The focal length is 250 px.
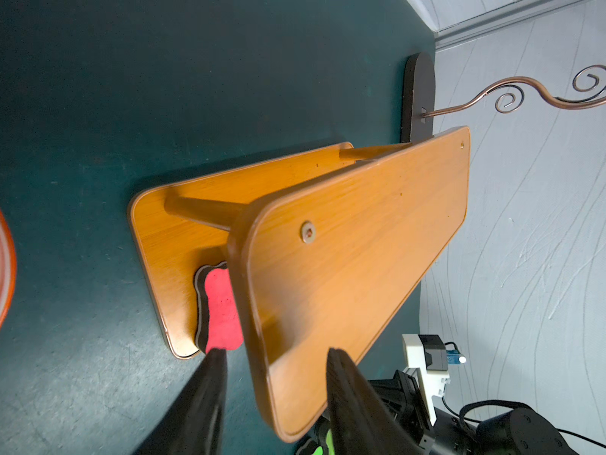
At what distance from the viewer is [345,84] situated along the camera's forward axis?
0.354 metres

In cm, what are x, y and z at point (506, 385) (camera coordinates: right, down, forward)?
(46.0, 33.7, 64.4)

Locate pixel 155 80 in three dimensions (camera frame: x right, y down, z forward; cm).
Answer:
(-10.9, -10.1, 17.4)

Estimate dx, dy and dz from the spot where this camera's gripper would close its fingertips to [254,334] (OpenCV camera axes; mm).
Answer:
(-6, -16, -15)

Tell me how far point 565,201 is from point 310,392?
0.670 metres

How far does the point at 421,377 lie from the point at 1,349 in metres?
0.397

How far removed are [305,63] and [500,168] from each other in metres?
0.518

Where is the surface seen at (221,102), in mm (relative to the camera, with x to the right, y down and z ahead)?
(-72, -103, 216)

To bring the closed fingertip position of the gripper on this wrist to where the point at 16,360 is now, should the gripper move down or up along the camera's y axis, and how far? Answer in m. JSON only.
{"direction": "down", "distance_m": 0.025}

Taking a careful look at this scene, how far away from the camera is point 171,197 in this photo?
179 millimetres

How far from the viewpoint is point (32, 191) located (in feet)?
0.430

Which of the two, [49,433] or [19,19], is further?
[49,433]

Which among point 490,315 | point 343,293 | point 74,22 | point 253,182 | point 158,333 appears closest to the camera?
point 343,293

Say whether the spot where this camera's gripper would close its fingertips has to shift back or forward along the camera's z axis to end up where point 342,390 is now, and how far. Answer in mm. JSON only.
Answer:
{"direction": "back", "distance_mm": 20}

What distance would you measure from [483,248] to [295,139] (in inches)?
21.89

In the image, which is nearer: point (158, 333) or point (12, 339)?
point (12, 339)

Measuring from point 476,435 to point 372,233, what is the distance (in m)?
0.362

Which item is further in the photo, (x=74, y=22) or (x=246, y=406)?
(x=246, y=406)

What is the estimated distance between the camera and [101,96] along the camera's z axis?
0.151 m

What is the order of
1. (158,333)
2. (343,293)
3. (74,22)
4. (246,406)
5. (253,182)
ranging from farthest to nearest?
(246,406), (253,182), (158,333), (74,22), (343,293)

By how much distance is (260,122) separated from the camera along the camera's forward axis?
0.250m

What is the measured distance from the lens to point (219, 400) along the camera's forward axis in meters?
0.082

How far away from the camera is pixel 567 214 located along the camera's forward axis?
1.780 ft

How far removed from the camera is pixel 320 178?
100 mm

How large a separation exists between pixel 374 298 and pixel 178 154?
17.2cm

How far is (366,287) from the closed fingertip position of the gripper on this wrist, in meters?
0.060

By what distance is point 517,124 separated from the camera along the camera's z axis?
56.5 cm
